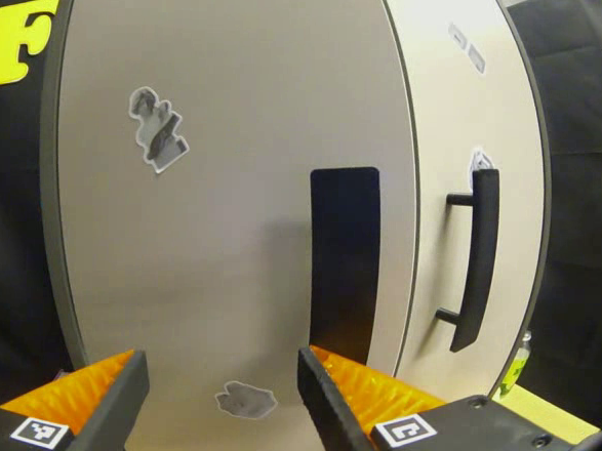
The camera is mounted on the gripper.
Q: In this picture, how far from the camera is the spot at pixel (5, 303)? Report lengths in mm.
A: Around 568 mm.
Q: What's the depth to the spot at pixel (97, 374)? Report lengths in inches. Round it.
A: The depth is 4 in.
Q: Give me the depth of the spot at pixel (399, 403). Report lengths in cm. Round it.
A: Roughly 10 cm from the viewpoint.
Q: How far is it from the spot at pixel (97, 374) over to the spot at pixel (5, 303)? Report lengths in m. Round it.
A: Straight line: 0.83 m.
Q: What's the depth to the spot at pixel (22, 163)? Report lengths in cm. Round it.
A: It's 56 cm away.
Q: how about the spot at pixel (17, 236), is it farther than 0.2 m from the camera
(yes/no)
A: yes
